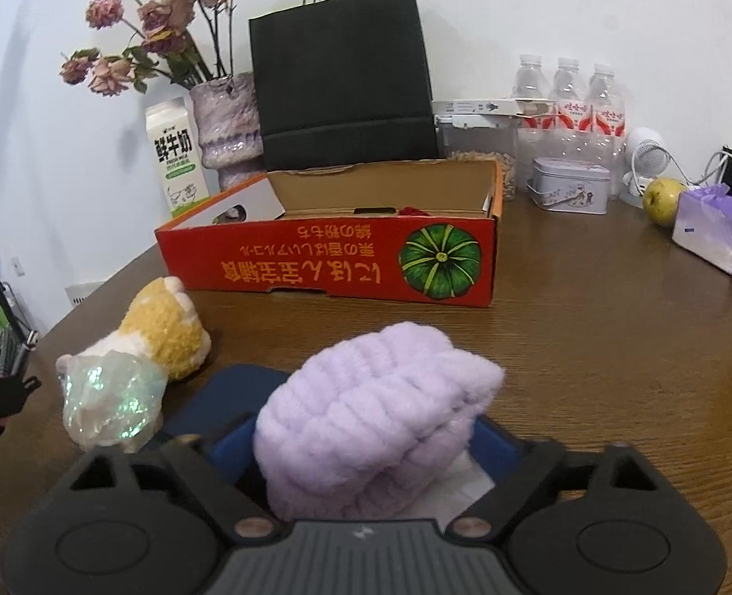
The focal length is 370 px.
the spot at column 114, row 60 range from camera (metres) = 0.38
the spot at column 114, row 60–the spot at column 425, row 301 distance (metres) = 0.57
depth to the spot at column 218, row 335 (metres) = 0.28
